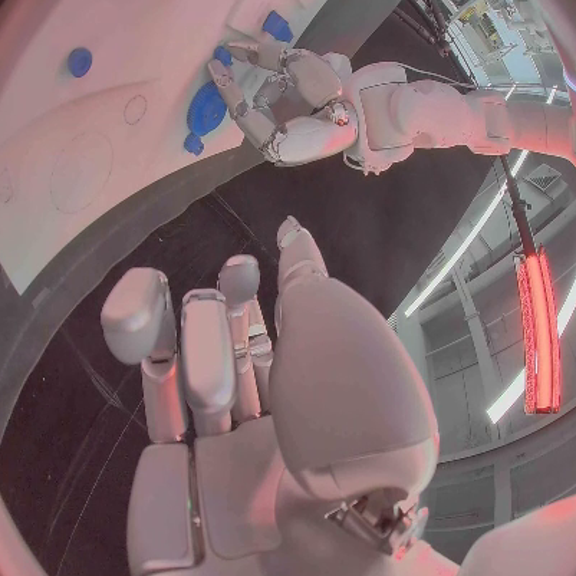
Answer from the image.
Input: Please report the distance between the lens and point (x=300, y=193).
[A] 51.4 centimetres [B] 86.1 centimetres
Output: [B] 86.1 centimetres
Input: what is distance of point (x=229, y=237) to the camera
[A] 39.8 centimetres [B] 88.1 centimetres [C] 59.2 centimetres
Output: [B] 88.1 centimetres
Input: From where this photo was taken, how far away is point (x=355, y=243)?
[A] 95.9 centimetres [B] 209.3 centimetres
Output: [A] 95.9 centimetres
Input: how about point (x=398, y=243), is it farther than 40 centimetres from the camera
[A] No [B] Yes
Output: [B] Yes
